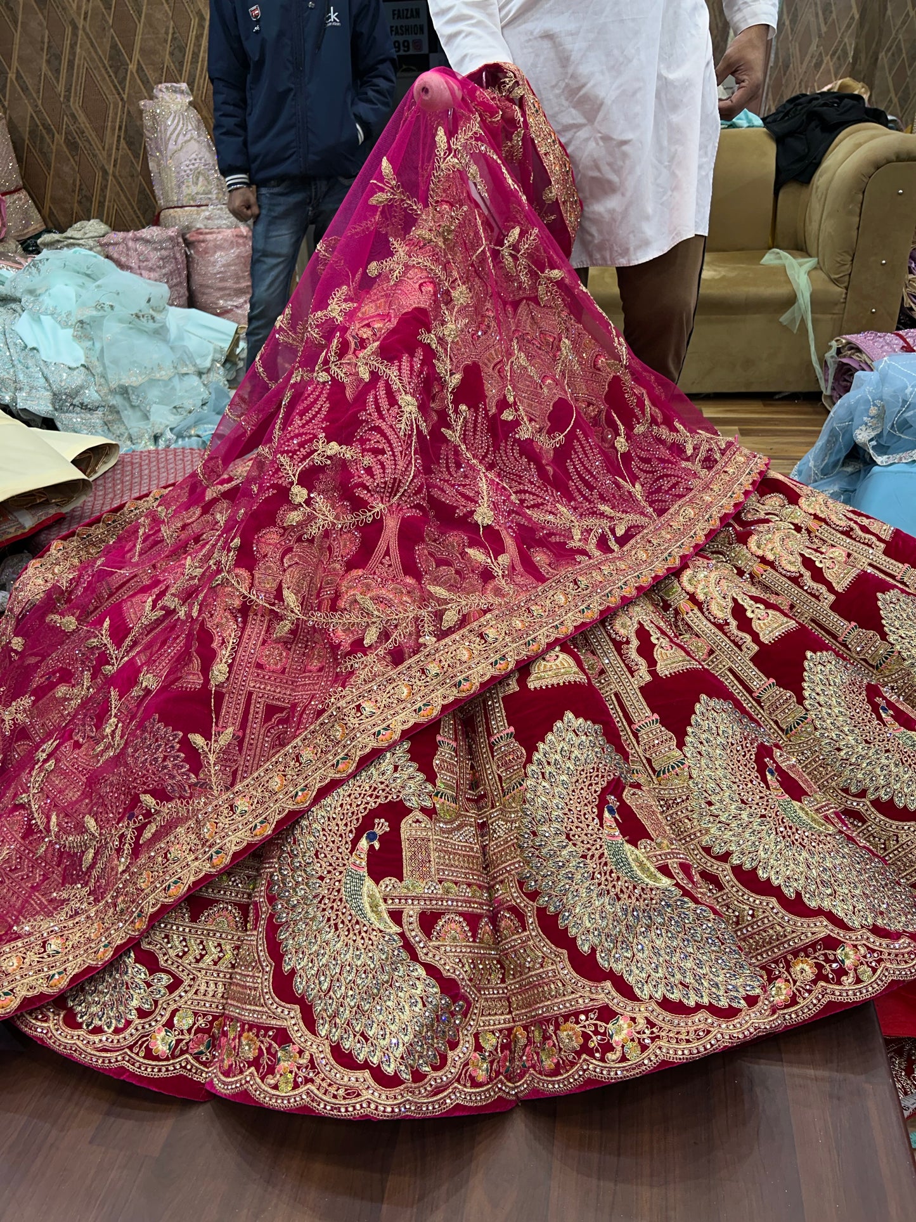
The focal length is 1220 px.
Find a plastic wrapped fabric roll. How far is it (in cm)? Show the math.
Position in the image: (180, 150)
Edges: (160, 84), (196, 205)
Apparent size = √((196 - 160)² + (205 - 84)²) = 126 px
True size ≈ 38.0 cm
Distance from the camera = focal length × true size / apparent size = 1220 × 38.0 / 126 = 367.9 cm
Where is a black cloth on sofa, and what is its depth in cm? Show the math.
Position in the image: (814, 130)
Edges: (776, 156), (861, 97)
Apparent size = √((861 - 776)² + (156 - 97)²) = 103 px
True size ≈ 30.3 cm
Distance from the camera = focal length × true size / apparent size = 1220 × 30.3 / 103 = 358.9 cm
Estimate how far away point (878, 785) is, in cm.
168.5
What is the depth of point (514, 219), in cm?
186.9
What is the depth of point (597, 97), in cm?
208.1
